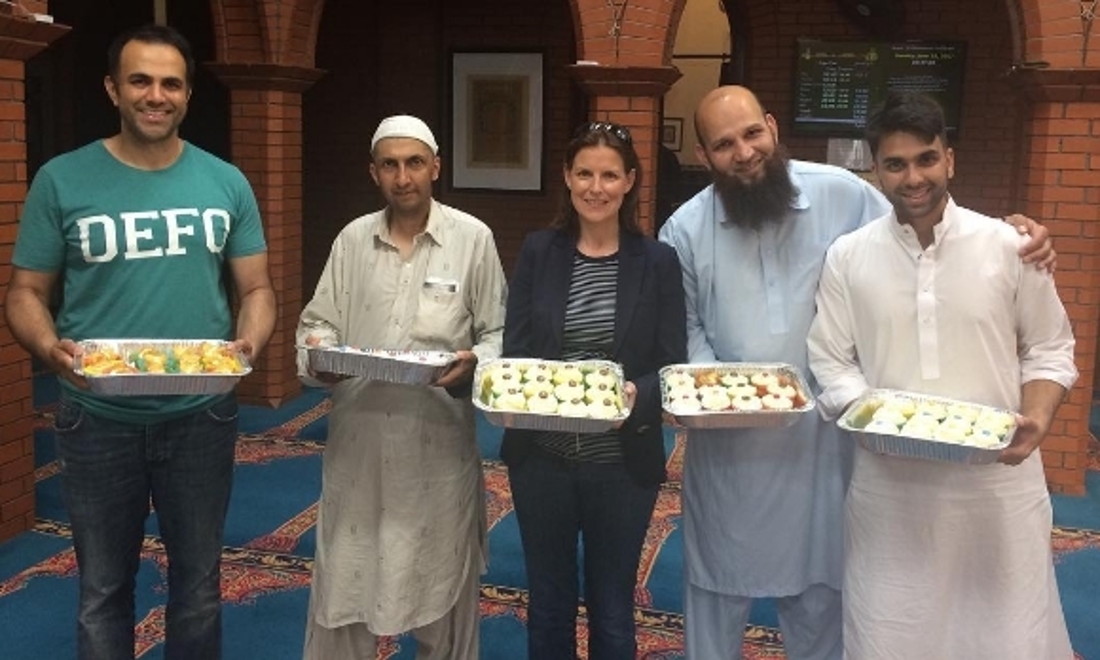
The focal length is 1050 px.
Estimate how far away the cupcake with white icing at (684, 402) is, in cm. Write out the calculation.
Edges: (667, 404), (700, 404)
Real size ≈ 8.4 cm
Size in the image = 700 - 667 = 33 px
Distance = focal length * real size / size in the image = 1050 * 8.4 / 33 = 267.3 cm
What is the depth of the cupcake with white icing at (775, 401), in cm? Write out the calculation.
Edges: (761, 400), (793, 404)
Real size ≈ 8.3 cm
Size in the image = sqrt((793 - 761)^2 + (404 - 400)^2) = 32 px
Distance = focal length * real size / size in the image = 1050 * 8.3 / 32 = 272.3 cm
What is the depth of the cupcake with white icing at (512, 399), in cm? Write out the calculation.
Edges: (493, 401), (526, 401)
Real size ≈ 8.2 cm
Size in the image = 526 - 493 = 33 px
Distance = focal length * real size / size in the image = 1050 * 8.2 / 33 = 260.9 cm
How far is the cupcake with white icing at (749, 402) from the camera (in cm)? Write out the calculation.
Edges: (731, 404), (762, 403)
Real size ≈ 7.8 cm
Size in the image = sqrt((762 - 731)^2 + (404 - 403)^2) = 31 px
Distance = focal length * real size / size in the image = 1050 * 7.8 / 31 = 264.2 cm
